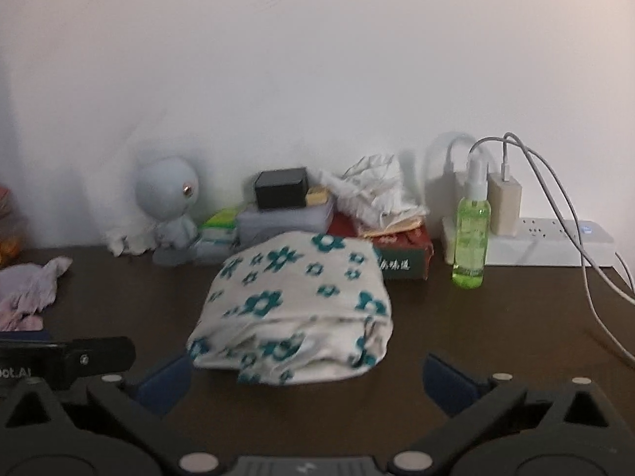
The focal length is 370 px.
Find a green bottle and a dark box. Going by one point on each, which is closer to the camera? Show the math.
Green bottle: at (473, 217), depth ≈ 31.1 cm
Dark box: at (277, 188), depth ≈ 38.9 cm
Comparison: 31.1 < 38.9
Answer: green bottle
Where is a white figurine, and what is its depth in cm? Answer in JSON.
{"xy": [167, 184], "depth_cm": 41.6}
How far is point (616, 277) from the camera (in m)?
0.305
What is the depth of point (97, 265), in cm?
48.8
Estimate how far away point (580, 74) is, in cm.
28.6
